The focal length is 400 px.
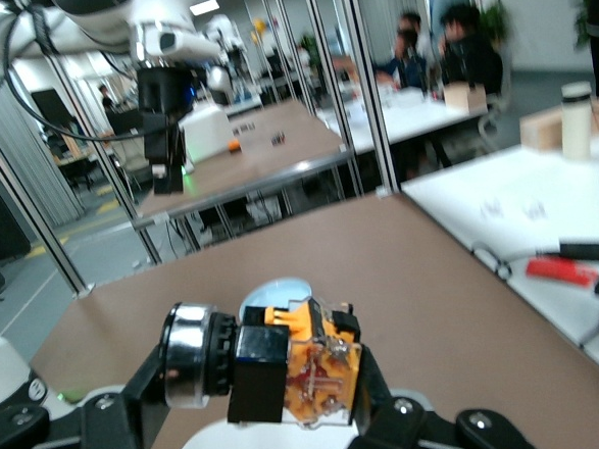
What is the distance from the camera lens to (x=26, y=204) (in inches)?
48.89

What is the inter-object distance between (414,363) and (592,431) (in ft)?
0.834

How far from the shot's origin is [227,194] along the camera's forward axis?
203.5 centimetres

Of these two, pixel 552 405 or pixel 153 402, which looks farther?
pixel 552 405

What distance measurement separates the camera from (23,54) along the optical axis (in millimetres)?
542

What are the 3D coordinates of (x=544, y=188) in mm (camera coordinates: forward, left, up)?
(1113, -689, 102)

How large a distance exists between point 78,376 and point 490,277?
0.984 m

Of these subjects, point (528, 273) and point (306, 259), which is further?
point (306, 259)

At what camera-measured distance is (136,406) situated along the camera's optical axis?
116 millimetres

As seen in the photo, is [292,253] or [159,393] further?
[292,253]

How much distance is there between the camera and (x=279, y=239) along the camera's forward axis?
129.5cm

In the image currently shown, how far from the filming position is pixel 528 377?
62.1cm

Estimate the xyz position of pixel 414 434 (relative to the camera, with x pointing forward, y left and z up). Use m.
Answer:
(0.102, -0.030, -0.054)

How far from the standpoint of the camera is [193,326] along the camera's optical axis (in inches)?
5.17

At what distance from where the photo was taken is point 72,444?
101 mm

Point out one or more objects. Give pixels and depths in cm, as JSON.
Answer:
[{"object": "switch", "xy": [281, 367], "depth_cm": 12.6}]

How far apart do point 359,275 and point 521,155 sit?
2.568ft

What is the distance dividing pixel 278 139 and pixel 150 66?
2312mm
